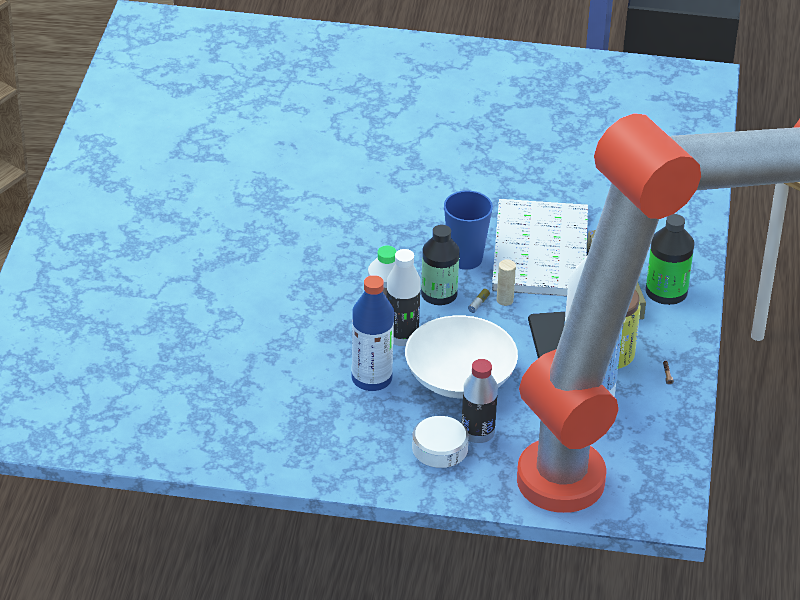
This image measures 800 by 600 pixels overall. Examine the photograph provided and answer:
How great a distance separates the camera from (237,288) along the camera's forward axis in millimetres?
3814

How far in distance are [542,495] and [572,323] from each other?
0.295 metres

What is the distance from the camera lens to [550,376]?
3.352 m

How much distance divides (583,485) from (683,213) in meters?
0.718

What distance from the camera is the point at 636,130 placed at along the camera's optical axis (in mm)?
3141

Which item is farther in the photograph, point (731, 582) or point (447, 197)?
point (731, 582)

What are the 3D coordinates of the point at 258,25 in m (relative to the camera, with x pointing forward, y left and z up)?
(4.381, 0.266, 0.516)

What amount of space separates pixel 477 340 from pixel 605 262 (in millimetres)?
529

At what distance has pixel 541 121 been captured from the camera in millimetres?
4174

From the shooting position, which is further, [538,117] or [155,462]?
[538,117]

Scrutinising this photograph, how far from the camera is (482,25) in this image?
585.7 centimetres

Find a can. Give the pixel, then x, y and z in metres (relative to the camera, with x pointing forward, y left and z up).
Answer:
(440, 441), at (3.508, -0.061, -0.213)

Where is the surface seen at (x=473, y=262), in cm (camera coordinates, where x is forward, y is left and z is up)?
(385.3, -12.1, 6.2)

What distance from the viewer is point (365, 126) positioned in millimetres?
4152

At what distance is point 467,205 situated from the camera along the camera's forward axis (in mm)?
3852

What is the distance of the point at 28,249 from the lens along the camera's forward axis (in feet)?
12.721

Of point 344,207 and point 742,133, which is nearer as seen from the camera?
point 742,133

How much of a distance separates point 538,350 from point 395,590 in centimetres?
89.9
